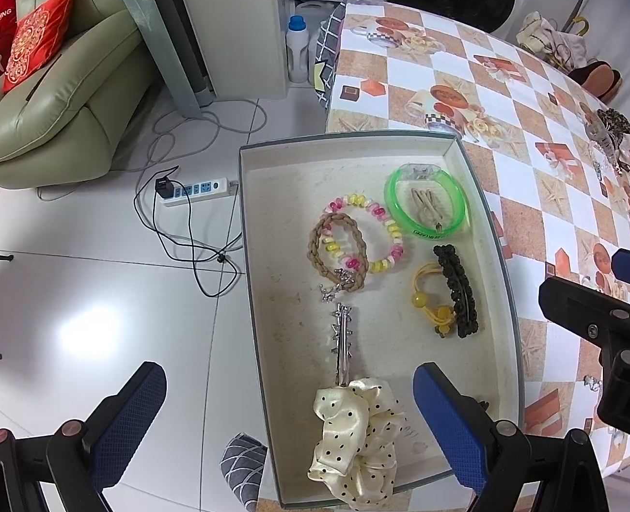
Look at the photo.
As far as I can tell, the cream scrunchie near (354,452) is 154 mm from the camera.
The depth of pixel (216,56) is 820 mm.
From the lens, pixel (298,77) is about 1036 mm away.
As far as I can tell, pixel (272,220) is 260 mm from the camera.
Of pixel (241,340) and pixel (444,277), the one nearer the lens is pixel (444,277).
The photo places pixel (258,73) at a depth of 915 mm.
The cream scrunchie near (354,452) lies at a distance from pixel (79,424) of about 155 mm.
From where the picture was taken, pixel (79,424) is about 53 mm away.
